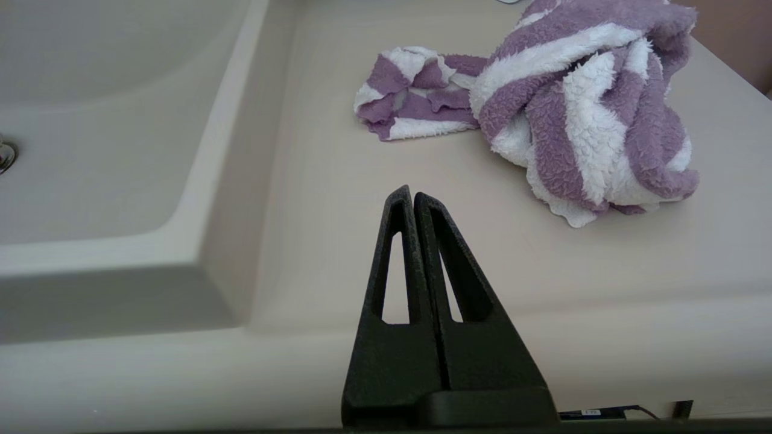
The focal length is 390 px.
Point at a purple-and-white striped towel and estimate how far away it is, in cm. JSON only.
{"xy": [561, 97], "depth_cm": 20.1}
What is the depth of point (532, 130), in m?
0.22
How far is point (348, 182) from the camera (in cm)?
25.8
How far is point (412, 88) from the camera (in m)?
0.30
